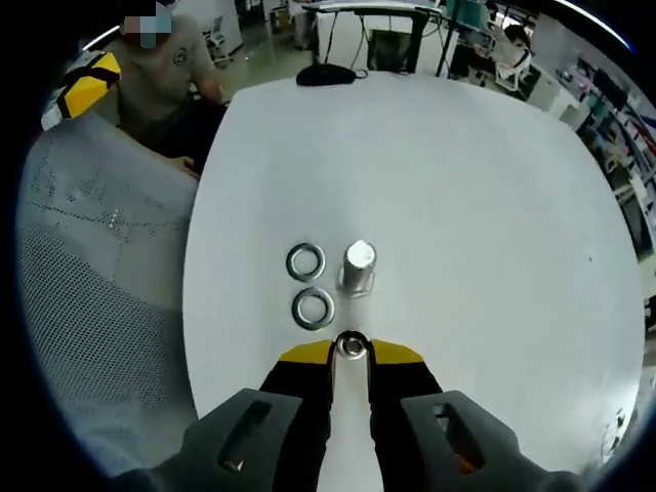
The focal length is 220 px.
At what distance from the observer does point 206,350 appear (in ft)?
0.511

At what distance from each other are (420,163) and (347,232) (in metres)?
0.129

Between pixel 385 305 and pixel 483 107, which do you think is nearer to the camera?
pixel 385 305

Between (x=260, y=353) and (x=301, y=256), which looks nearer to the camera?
(x=260, y=353)

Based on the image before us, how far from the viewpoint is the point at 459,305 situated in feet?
0.562

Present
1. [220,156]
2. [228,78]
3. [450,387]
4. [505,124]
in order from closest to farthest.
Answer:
1. [450,387]
2. [220,156]
3. [505,124]
4. [228,78]

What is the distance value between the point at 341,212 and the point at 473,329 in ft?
0.553

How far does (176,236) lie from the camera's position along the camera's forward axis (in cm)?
20.6

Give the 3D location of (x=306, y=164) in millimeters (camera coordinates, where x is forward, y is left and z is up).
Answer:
(235, 41, 94)

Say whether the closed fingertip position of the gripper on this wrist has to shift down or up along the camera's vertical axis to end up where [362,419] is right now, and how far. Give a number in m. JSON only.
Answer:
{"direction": "down", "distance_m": 0.086}

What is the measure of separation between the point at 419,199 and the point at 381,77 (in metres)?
0.319

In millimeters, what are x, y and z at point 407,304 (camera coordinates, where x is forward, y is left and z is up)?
(173, -55, -50)

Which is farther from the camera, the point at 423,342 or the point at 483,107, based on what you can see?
the point at 483,107

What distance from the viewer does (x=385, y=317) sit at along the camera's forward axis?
0.558 ft

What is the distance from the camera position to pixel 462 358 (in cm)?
15.2

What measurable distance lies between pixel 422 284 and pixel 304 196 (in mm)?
143

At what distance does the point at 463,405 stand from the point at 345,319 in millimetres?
129

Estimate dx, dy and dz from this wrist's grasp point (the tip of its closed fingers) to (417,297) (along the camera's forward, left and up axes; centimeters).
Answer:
(4.8, -5.4, 1.1)

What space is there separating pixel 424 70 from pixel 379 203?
1961mm

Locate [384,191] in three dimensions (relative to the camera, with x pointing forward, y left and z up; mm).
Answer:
(219, -44, 58)

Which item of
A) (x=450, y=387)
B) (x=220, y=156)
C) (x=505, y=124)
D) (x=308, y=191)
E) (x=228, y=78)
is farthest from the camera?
(x=228, y=78)

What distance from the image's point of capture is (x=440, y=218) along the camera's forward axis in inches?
8.11

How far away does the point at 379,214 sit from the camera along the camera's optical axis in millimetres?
207

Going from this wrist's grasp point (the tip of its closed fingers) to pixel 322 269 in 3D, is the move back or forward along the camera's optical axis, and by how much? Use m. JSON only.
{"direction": "forward", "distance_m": 0.058}

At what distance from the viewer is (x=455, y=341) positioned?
159 mm

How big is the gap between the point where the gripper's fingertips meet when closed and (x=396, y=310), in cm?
5.6

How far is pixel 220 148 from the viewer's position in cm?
25.7
